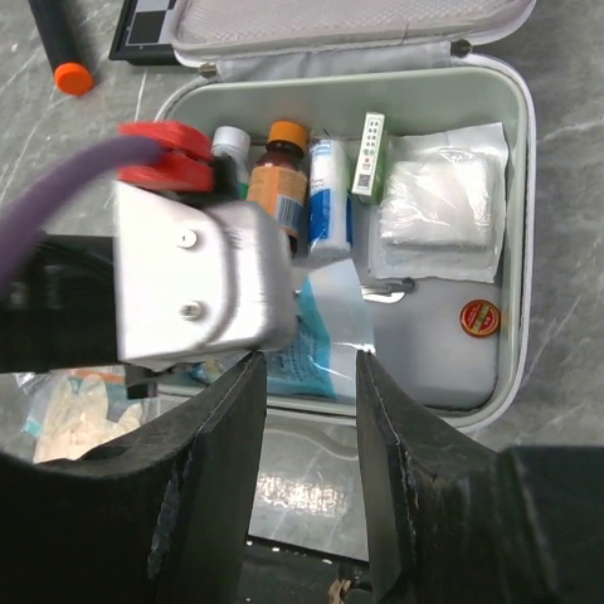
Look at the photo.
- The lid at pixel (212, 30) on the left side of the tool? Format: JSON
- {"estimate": true}
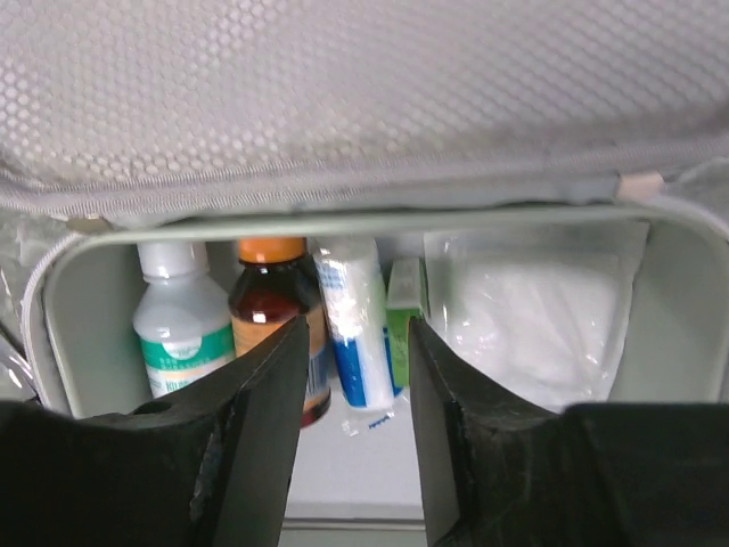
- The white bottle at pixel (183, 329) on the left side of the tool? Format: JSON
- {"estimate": true}
